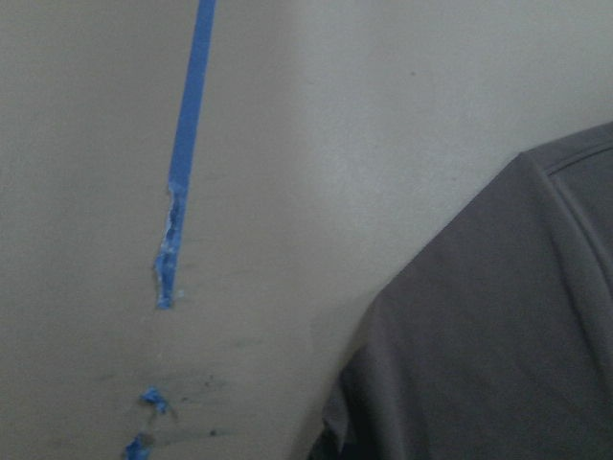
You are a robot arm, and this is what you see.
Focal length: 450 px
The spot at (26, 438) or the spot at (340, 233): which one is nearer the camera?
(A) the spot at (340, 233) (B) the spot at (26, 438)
(B)

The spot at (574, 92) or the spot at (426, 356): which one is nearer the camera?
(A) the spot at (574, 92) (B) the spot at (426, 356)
(B)

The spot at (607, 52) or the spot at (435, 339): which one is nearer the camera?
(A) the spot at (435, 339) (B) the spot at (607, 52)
(A)

